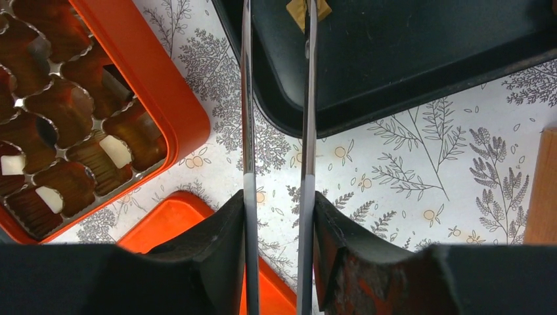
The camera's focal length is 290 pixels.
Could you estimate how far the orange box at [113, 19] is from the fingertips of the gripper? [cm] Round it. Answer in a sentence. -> The Euclidean distance from the gripper fingertips to the orange box at [113, 19] is 15 cm.
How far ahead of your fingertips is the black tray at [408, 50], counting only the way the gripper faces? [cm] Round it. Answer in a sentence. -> In the pointing direction, the distance still to close between the jaws and the black tray is 9 cm.
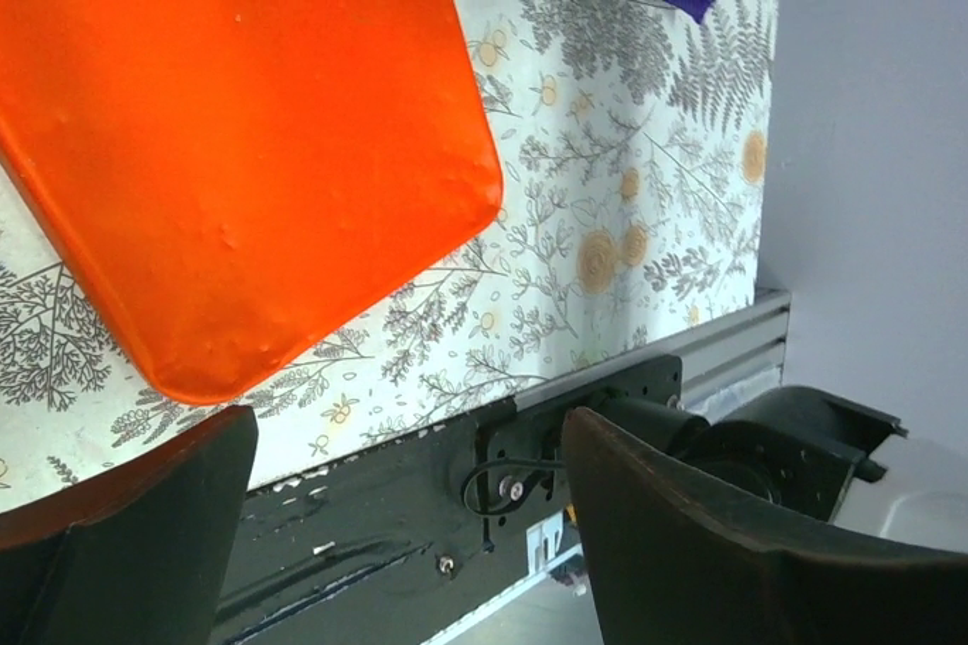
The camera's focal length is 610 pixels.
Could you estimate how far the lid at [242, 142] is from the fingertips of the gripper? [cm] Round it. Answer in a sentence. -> The Euclidean distance from the gripper fingertips to the lid at [242, 142] is 13 cm.
